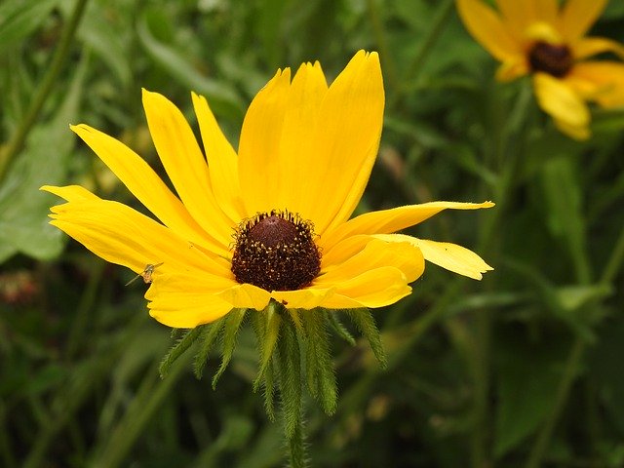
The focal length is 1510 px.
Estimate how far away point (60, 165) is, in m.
0.37
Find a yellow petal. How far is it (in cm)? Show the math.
Position in the image: (128, 234)
Edges: (54, 207), (229, 275)
Span in the image = sqrt((229 - 54)^2 + (275 - 207)^2) = 188 px
Real span: about 3.3 cm
Distance from the camera = focal length * real span / span in the image = 1510 * 3.3 / 188 = 26.5 cm
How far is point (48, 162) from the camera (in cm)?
36.9
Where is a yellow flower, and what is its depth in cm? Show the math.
Position in the image: (261, 203)
Edges: (51, 214), (491, 203)
Span in the image = sqrt((491 - 51)^2 + (214 - 203)^2) = 440 px
Real span: about 8.2 cm
Distance from the camera = focal length * real span / span in the image = 1510 * 8.2 / 440 = 28.1 cm
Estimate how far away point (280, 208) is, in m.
0.30
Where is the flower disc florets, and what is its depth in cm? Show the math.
Position in the image: (276, 252)
Edges: (234, 247), (320, 256)
Span in the image = sqrt((320 - 234)^2 + (256 - 247)^2) = 86 px
Real span: about 1.6 cm
Distance from the camera = focal length * real span / span in the image = 1510 * 1.6 / 86 = 28.1 cm
